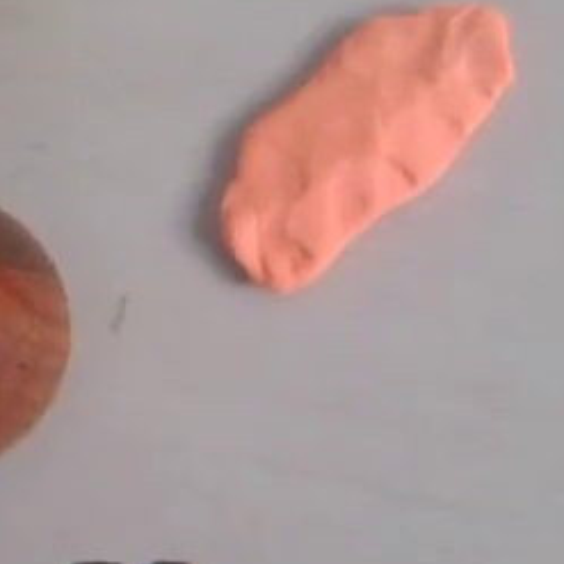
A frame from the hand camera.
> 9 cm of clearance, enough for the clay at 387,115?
Yes.
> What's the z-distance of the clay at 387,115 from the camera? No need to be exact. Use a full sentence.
The depth of the clay at 387,115 is 29 cm.
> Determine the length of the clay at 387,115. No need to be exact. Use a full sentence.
The physical length of the clay at 387,115 comes to roughly 9 cm.
